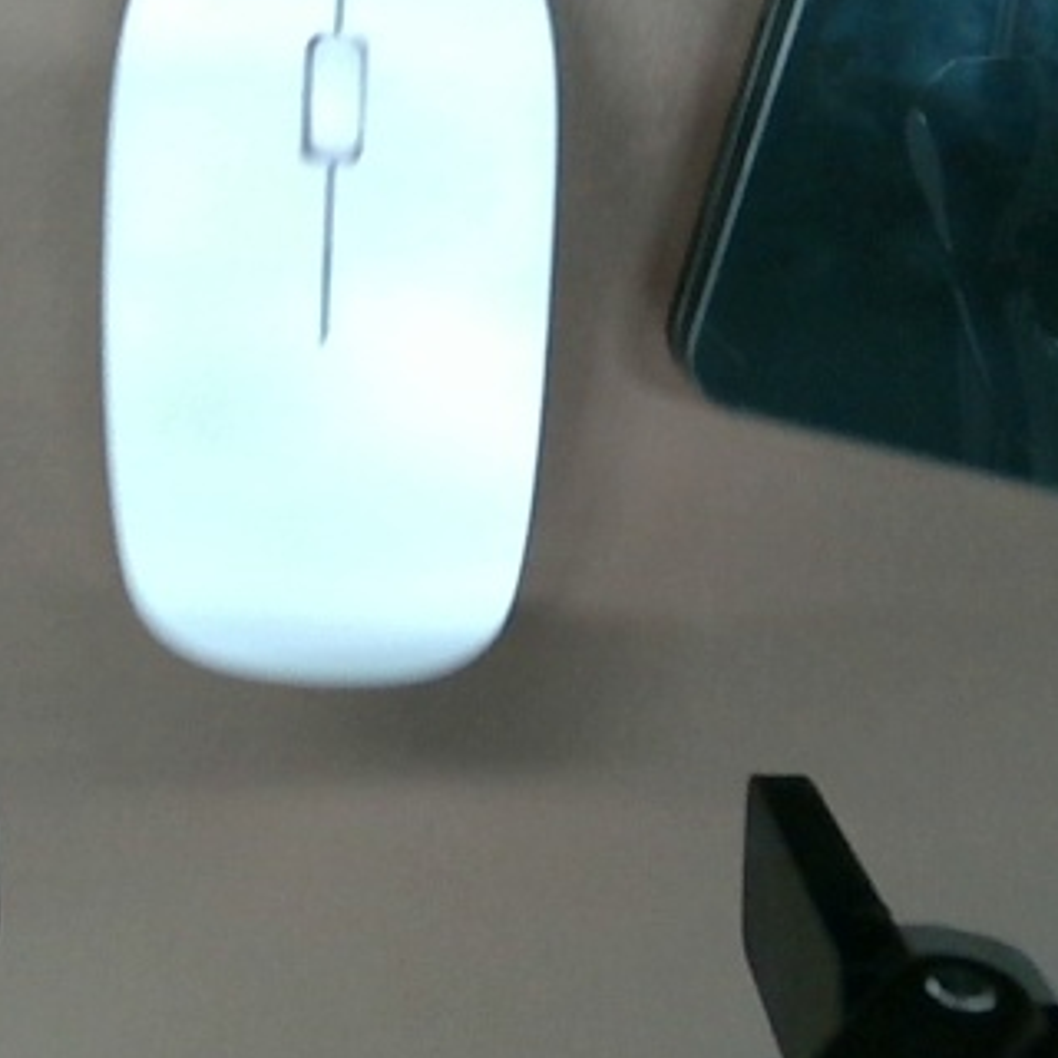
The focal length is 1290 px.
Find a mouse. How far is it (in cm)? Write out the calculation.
Location: (332, 87)
Endpoints: (104, 273), (550, 291)
Size in the image = √((550 - 104)² + (291 - 273)²) = 446 px
Real size ≈ 5.5 cm
Depth = focal length × real size / size in the image = 1290 × 5.5 / 446 = 15.9 cm
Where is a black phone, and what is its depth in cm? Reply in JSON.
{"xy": [1046, 54], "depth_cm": 16.2}
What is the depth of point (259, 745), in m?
0.200
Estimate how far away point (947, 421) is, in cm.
17.3
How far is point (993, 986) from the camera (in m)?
0.104
